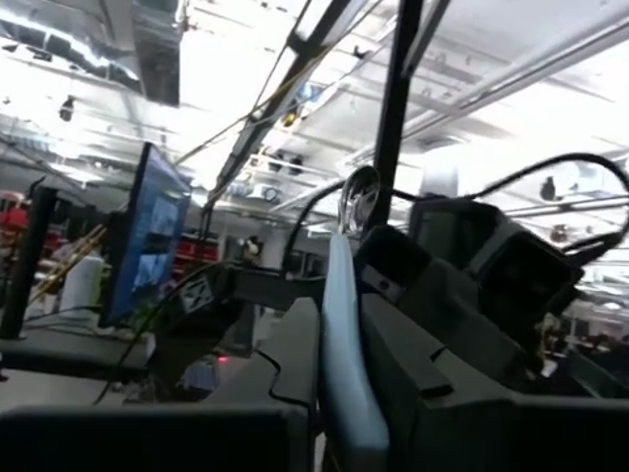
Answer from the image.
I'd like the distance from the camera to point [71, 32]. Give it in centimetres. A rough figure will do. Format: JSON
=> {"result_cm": 341}
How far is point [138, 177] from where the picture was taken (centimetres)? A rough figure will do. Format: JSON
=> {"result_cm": 92}
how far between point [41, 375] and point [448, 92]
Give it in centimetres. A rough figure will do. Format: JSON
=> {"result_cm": 330}
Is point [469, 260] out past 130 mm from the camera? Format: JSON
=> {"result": true}
